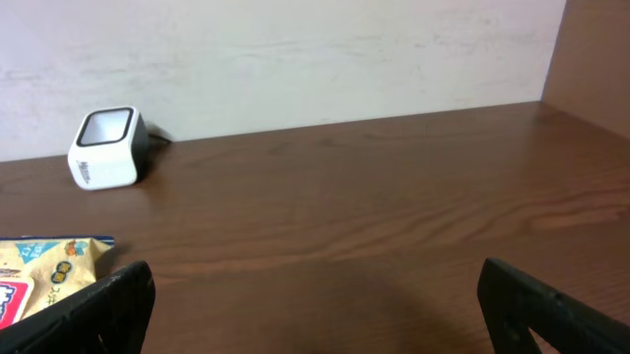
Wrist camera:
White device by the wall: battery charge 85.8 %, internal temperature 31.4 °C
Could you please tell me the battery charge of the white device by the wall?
85.8 %
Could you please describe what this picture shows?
A brown wood-grain surface stretches out in front of a pale wall, with a brown panel at the right. A small white device with a dark-framed face sits near the wall on the left, and part of a colourful printed packet is visible at the left edge. Two black gripper fingers reach in from the lower corners.
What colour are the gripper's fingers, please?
Black
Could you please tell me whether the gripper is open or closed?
The gripper is open.
What is the distance between the camera and the surface at (426,23)?
52.7 centimeters
